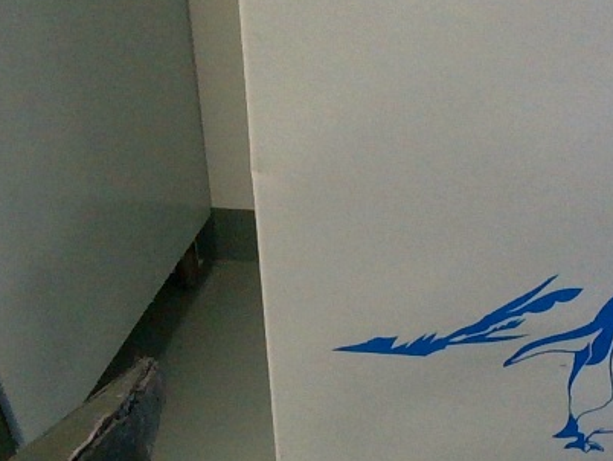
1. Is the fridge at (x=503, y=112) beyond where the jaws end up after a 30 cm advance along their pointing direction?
no
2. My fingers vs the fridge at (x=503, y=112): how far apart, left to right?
2.1 in right
